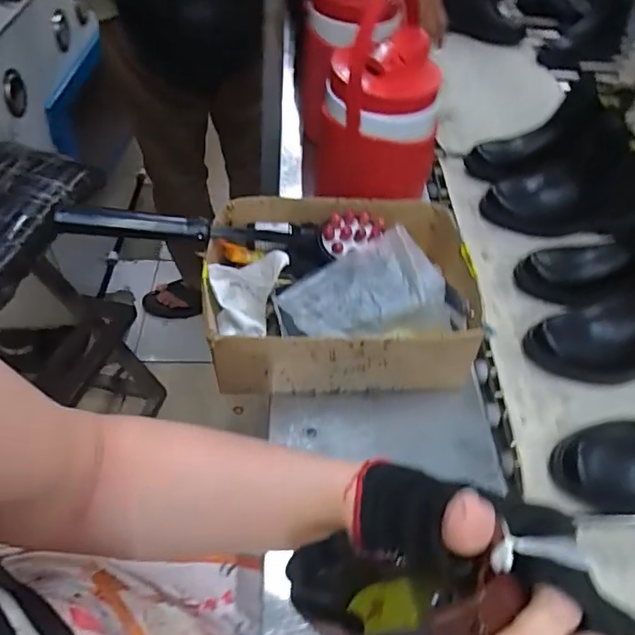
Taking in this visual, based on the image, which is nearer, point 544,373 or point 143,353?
point 544,373

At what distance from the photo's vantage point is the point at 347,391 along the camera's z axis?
0.57 m

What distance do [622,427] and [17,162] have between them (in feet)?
2.88

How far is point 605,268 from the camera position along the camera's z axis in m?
0.67

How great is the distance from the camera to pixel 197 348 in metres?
1.49

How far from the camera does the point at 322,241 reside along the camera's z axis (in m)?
0.58

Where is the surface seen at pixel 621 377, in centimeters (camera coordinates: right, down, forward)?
(36.1, 7.1, 62.4)

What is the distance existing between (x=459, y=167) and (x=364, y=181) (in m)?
0.33

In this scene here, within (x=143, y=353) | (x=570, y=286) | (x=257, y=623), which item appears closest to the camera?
(x=257, y=623)

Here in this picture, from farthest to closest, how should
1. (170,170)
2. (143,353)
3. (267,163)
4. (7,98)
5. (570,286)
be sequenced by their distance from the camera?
(143,353)
(170,170)
(267,163)
(7,98)
(570,286)

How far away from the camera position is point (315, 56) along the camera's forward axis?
747 mm

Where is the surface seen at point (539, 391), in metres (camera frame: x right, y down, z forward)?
(0.261, 0.086, 0.619)

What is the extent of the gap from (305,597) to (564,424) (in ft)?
1.44

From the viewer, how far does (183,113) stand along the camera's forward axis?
42.76 inches

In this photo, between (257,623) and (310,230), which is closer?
(257,623)

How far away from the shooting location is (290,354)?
0.51 m

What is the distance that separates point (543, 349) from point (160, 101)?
86.2cm

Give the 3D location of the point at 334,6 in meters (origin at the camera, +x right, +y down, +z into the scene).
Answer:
(0.024, -0.423, 0.708)

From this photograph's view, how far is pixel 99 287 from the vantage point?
1.56 metres

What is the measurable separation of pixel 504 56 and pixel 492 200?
502 mm

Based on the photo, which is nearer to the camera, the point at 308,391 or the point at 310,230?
the point at 308,391

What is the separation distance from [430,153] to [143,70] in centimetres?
66.8

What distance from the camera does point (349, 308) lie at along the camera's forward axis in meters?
0.54
